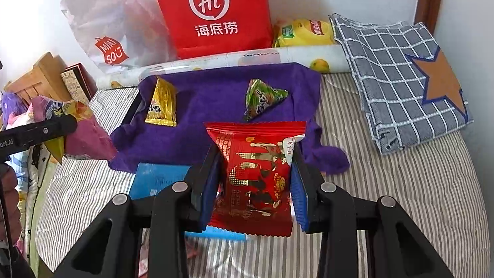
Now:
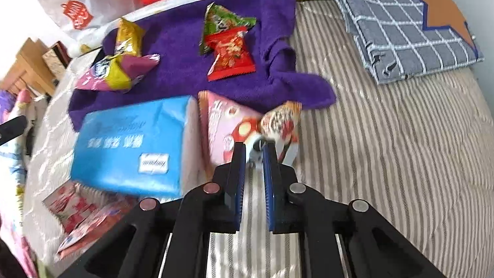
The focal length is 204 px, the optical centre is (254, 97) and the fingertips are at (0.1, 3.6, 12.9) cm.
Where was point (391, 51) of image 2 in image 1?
[394, 128]
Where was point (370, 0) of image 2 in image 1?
[382, 80]
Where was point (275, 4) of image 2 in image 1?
[306, 82]
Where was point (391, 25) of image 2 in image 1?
[397, 103]
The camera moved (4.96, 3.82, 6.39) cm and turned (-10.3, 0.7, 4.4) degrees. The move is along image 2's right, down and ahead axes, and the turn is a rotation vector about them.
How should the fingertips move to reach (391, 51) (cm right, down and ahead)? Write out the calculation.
Match in image 1: (394, 128)
Lens distortion: too large to triangulate
Depth by eye ≈ 19.4 cm
Right of the camera ≈ 15.9 cm
Down from the camera ≈ -5.3 cm
From the fingertips = (right, down, depth) - fingertips = (15.9, -5.3, 19.4) - (0.1, 3.6, 12.9) = (15.8, -8.9, 6.5) cm
Between the fingers? no
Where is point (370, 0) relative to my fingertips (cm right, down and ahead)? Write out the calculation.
Match in image 1: (382, 80)
Lens distortion: too large to triangulate
Depth by eye ≈ 23.8 cm
Right of the camera ≈ 16.9 cm
Down from the camera ≈ -14.1 cm
From the fingertips = (right, down, depth) - fingertips = (16.9, -14.1, 23.8) - (0.1, 3.6, 12.9) = (16.8, -17.7, 10.9) cm
Between the fingers? no
